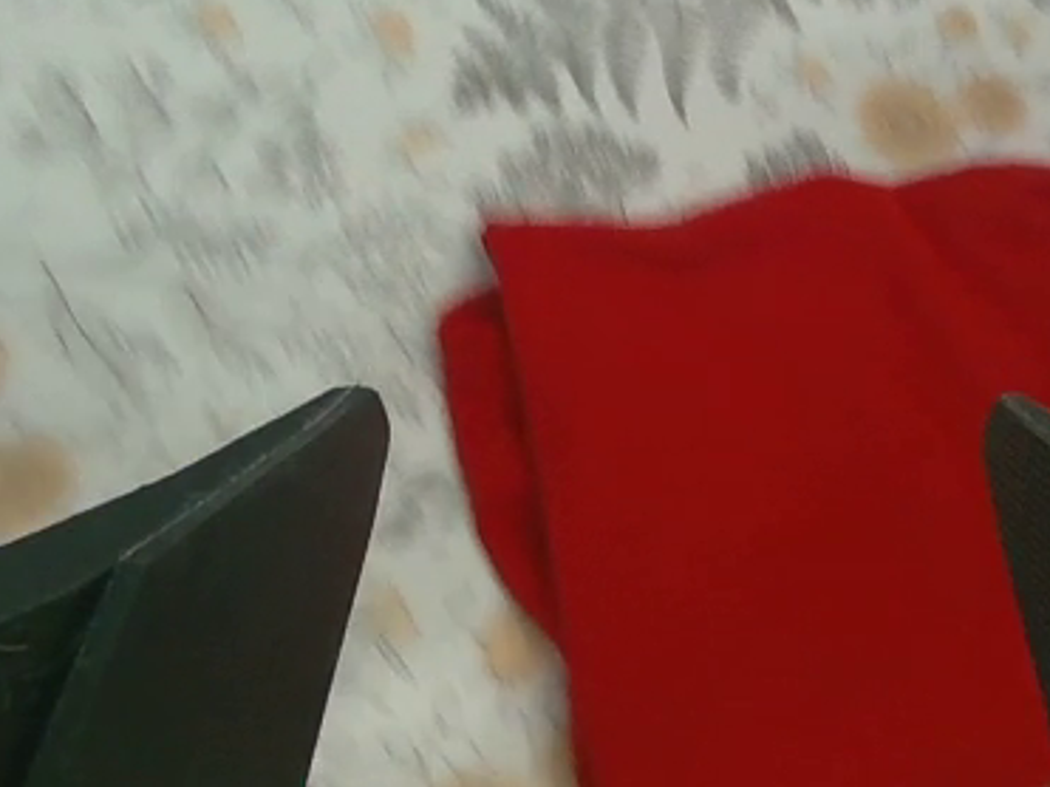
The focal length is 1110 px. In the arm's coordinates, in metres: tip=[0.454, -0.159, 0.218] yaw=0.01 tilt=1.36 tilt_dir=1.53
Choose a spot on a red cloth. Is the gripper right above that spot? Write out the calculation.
Red cloth: pixel (717, 414)
Where the gripper would land: (517, 645)
Gap right in the picture ~ 0.056 m
Gap up in the picture ~ 0.069 m
Picture right, in the arm's axes = (cos(yaw), sin(yaw)) = (cos(0.01), sin(0.01)) = (1.000, 0.010)
Picture up, in the arm's axes = (-sin(yaw), cos(yaw)) = (-0.010, 1.000)
Move = gap right * picture right + gap up * picture up = 0.056 * (1.000, 0.010) + 0.069 * (-0.010, 1.000) = (0.055, 0.070) m
Goal = tip + move = (0.454, -0.159) + (0.055, 0.070) = (0.509, -0.089) m
Distance to move = sqrt(0.055**2 + 0.070**2) = 0.089 m
Lined up (within 0.02 m)? 0.089 >= 0.02, so no
